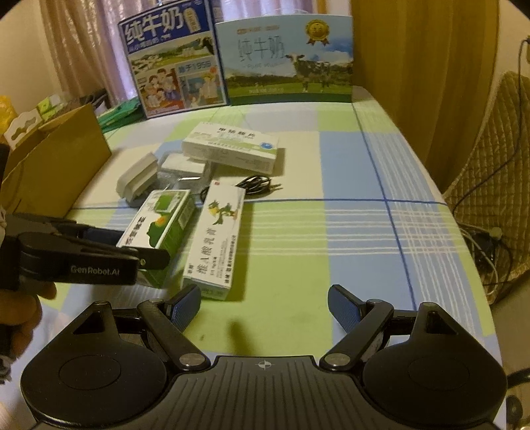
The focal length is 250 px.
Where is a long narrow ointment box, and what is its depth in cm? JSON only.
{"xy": [208, 268], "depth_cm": 19.6}
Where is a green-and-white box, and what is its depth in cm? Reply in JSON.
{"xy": [236, 147], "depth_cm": 30.2}
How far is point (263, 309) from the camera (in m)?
0.202
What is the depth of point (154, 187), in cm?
31.2
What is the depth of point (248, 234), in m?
0.260
